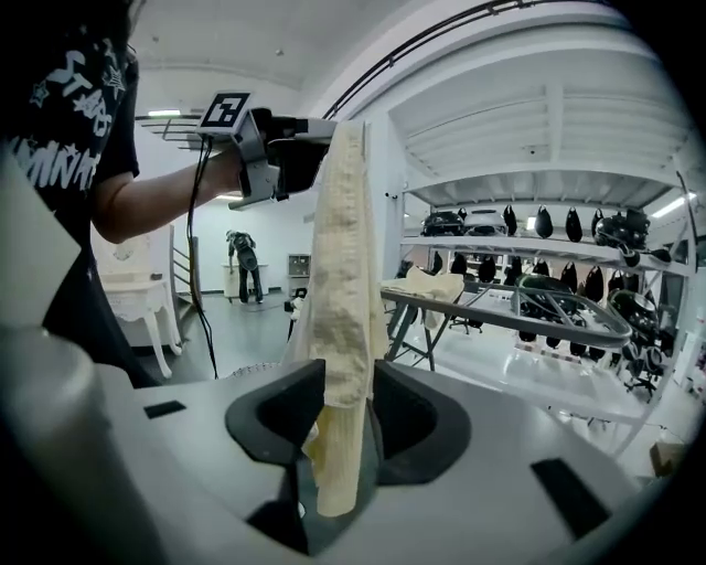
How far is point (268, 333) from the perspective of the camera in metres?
1.98

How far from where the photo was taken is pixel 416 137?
5.737 feet

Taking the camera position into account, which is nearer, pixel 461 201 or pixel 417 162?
pixel 461 201

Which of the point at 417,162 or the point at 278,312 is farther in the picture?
the point at 278,312

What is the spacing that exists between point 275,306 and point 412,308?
10.792 ft

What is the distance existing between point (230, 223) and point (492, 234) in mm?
4894

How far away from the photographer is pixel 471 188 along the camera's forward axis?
100.6 centimetres

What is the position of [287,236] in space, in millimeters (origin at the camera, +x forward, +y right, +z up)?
(4477, -1855, 1189)

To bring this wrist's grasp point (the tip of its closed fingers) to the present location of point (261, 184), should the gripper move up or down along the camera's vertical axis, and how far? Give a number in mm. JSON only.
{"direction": "up", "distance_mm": 168}

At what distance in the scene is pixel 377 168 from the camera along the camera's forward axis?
51.41 inches

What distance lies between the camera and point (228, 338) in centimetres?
171.9

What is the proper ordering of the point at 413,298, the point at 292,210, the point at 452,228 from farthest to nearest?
1. the point at 292,210
2. the point at 452,228
3. the point at 413,298

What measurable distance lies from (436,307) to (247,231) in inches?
185.10

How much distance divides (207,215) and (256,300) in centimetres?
245.1

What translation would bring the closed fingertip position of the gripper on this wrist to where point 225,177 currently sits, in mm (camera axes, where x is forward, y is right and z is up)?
(62, -161, 187)

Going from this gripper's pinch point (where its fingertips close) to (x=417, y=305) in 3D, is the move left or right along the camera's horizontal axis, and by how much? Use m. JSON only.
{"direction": "right", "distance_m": 0.152}

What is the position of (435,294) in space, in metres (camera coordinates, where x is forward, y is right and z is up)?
(0.412, 0.215, -0.040)

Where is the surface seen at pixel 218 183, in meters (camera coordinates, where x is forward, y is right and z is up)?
(0.169, -0.178, 0.126)

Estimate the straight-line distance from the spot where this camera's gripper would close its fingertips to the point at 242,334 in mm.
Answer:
2344

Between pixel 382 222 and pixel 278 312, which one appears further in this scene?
pixel 278 312

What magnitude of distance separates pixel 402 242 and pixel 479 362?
42.61 inches

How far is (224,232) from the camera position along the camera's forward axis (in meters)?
3.47

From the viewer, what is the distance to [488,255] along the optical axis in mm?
1260

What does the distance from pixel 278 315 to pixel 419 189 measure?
2678mm

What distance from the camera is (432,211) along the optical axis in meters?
1.64

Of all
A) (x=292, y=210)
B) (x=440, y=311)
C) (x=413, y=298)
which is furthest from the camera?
(x=292, y=210)

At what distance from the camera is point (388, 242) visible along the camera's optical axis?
1.32 meters
